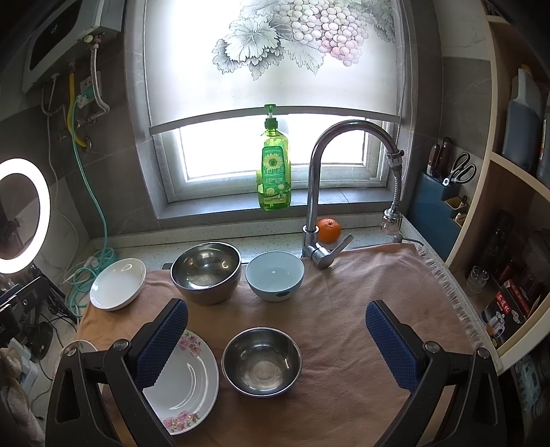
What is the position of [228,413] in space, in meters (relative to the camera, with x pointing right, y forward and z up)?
(-0.071, 0.230, -0.256)

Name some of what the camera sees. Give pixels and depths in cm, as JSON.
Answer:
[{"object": "floral plate", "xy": [186, 378], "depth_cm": 26.6}, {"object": "knife block", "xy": [443, 206], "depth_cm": 45.1}, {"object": "green soap bottle", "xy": [274, 172], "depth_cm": 51.4}, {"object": "tap", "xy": [312, 192], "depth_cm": 41.4}, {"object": "small steel bowl", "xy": [262, 361], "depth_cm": 29.5}]

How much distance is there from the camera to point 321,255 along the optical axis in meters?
0.448

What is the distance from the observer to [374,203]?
61.9 cm

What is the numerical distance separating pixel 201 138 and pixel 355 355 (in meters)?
0.697

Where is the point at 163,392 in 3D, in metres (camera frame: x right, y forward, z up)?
(-0.184, 0.241, -0.249)

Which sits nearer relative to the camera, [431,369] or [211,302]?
[431,369]

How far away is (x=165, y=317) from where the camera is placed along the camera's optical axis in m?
0.086

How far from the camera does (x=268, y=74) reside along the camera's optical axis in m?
0.434

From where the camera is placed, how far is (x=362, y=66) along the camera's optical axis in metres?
0.421

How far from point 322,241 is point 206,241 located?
349 mm

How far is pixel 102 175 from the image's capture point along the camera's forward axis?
46.8 cm

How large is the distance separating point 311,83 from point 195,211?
503mm

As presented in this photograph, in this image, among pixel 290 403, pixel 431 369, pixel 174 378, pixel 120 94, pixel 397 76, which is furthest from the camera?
pixel 397 76

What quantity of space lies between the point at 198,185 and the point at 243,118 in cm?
26.3

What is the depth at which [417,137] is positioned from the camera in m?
0.481

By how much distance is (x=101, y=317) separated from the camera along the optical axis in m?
0.344

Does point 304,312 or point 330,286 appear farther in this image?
point 330,286
